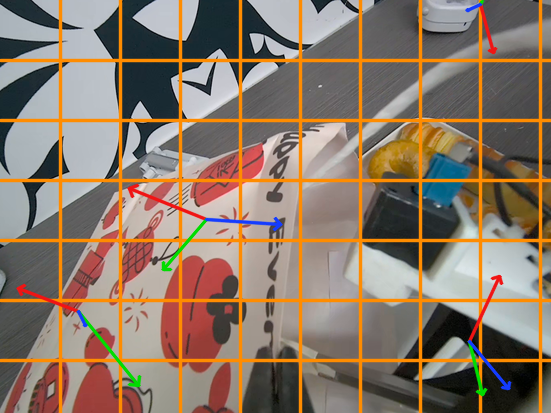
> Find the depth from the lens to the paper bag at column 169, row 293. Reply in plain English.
It's about 14.8 centimetres away.
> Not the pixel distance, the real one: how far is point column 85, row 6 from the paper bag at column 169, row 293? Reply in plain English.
It comes to 41.7 centimetres.
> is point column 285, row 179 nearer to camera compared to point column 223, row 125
yes
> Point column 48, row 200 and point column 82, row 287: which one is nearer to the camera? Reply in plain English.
Point column 82, row 287 is nearer.
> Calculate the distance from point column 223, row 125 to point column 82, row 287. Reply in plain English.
It's about 34.4 centimetres.
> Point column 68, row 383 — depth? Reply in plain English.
About 16.3 centimetres from the camera.
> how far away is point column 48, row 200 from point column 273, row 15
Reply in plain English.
It's about 51.4 centimetres.
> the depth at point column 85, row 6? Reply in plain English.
36.6 centimetres.
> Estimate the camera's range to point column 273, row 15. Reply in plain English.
It's roughly 51.9 centimetres from the lens.
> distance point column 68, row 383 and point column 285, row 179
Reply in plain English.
Just about 17.5 centimetres.
